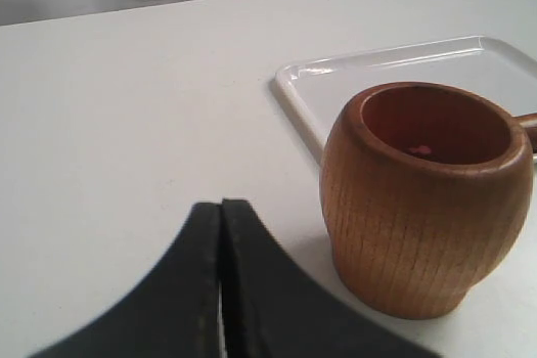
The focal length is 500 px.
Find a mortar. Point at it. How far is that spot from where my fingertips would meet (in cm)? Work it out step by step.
Where the fingertips would meet: pixel (221, 257), depth: about 12.0 cm
Mortar: pixel (428, 194), depth: about 21.9 cm
Forward = object depth - fingertip depth = 21.9 - 12.0 = 9.9 cm
Right of the fingertips: about 9.1 cm
Down from the fingertips: about -0.1 cm
Total distance = sqrt(forward^2 + right^2 + down^2) = sqrt(9.9^2 + 9.1^2 + (-0.1)^2) = 13.4 cm
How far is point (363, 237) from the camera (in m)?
0.26
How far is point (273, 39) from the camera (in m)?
0.54
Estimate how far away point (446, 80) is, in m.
0.46
